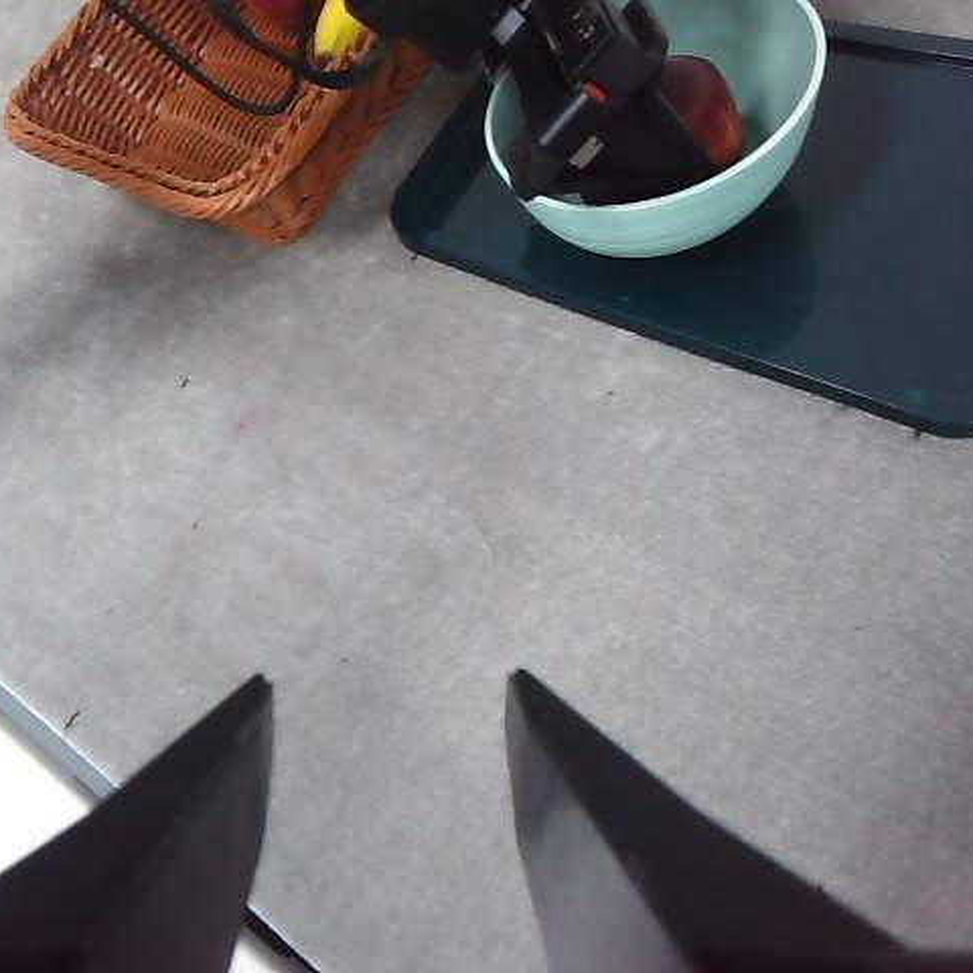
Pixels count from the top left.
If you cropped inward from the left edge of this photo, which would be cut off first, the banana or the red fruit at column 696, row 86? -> the banana
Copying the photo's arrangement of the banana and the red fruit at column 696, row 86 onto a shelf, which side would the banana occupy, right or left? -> left
